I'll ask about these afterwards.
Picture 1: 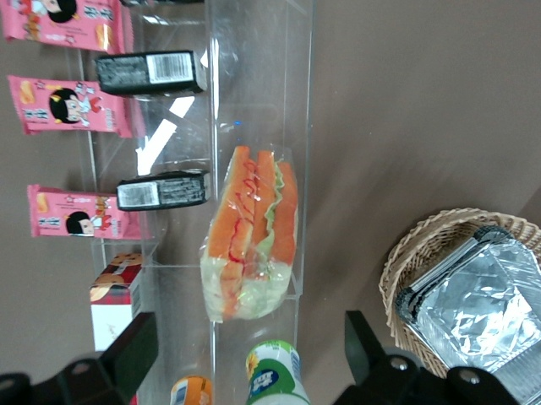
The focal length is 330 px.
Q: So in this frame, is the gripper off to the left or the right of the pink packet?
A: right
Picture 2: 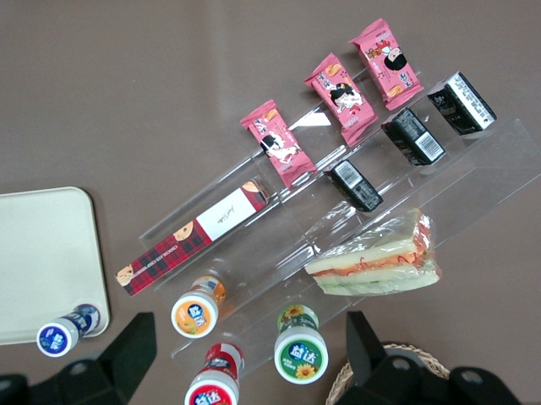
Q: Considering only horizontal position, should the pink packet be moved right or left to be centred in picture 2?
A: left
